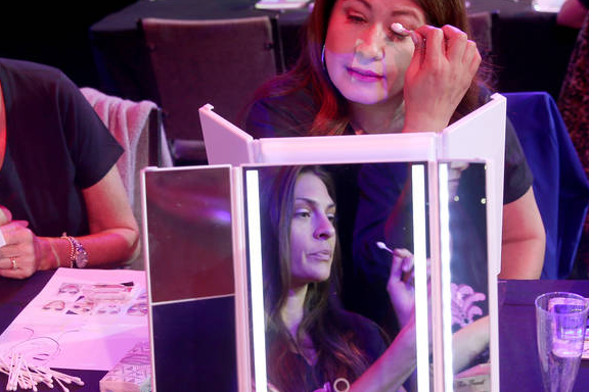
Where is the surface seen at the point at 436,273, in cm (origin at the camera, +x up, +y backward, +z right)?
(-10, -111, 18)

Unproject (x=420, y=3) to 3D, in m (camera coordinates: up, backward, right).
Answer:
(0.37, -1.64, 0.24)

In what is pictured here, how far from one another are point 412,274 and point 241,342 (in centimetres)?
25

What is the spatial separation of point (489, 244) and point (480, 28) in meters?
2.69

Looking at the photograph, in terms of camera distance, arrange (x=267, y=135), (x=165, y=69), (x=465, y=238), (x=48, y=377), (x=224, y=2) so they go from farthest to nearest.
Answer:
(x=224, y=2)
(x=165, y=69)
(x=267, y=135)
(x=48, y=377)
(x=465, y=238)

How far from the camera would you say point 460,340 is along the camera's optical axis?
1.11 m

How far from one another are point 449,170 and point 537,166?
105cm

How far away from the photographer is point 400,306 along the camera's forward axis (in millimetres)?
1131

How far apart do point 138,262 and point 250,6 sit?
10.1 ft

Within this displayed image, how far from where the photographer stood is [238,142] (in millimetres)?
1199

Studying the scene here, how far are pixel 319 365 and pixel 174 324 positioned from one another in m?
0.21

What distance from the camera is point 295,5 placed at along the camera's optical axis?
472 cm

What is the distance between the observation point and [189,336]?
117 cm

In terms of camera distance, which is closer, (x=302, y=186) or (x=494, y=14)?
(x=302, y=186)

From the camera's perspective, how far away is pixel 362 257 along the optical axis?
3.75 ft

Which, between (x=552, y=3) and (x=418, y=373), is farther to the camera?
(x=552, y=3)

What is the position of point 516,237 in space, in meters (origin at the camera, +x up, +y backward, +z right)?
(-0.09, -1.79, 0.47)

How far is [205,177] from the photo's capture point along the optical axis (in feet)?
3.80

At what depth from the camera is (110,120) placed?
2.27 m

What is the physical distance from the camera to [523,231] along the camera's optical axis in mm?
1788

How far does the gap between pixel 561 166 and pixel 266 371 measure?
123 centimetres

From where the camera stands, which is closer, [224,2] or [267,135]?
[267,135]

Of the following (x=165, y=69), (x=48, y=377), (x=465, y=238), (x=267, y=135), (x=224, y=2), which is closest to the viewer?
(x=465, y=238)
